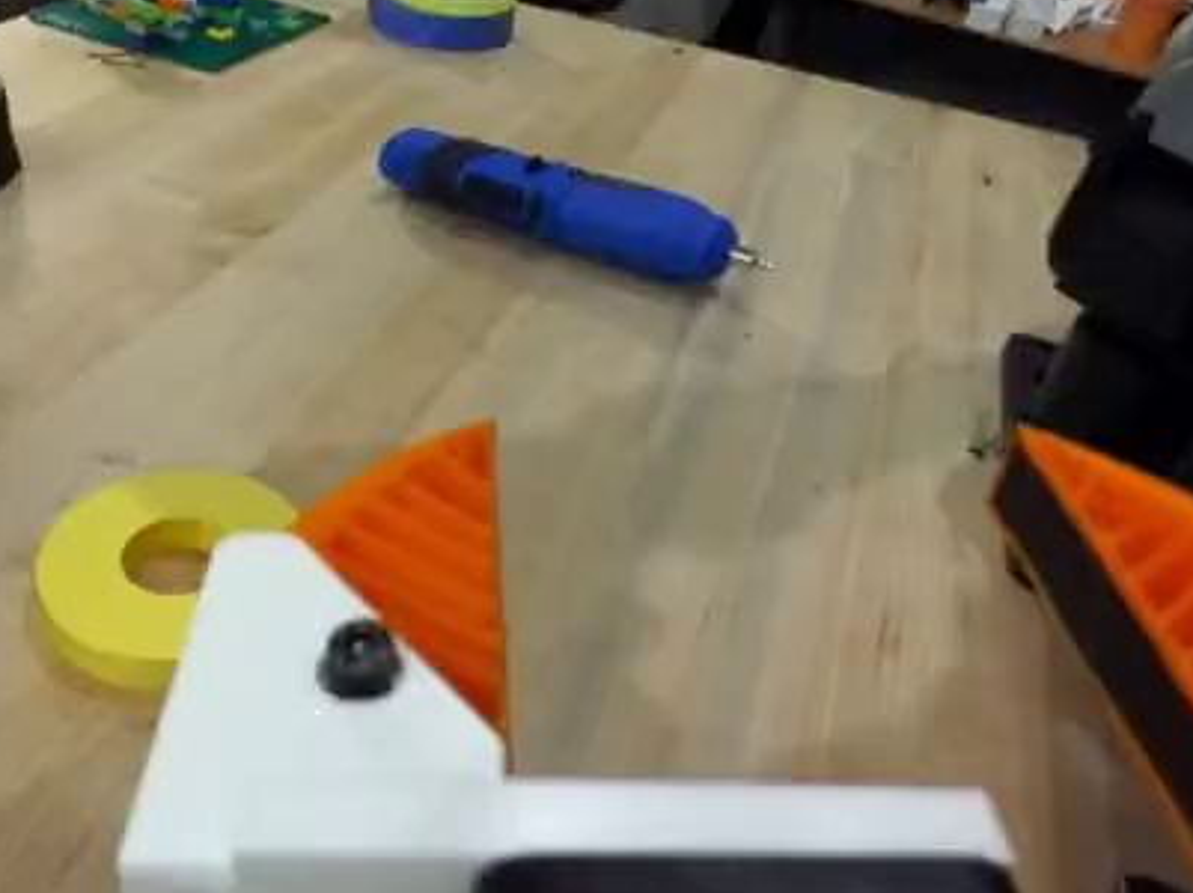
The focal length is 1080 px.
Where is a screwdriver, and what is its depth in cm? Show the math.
Pixel: (551, 200)
Endpoints: (378, 151), (755, 264)
Size in the image = √((755 - 378)² + (264 - 151)²) = 394 px
True size ≈ 22.7 cm
Distance from the camera = focal length · true size / size in the image = 1080 · 22.7 / 394 = 62.2 cm
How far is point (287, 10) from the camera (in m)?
0.875
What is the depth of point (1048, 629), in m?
0.414
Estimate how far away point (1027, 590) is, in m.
0.429
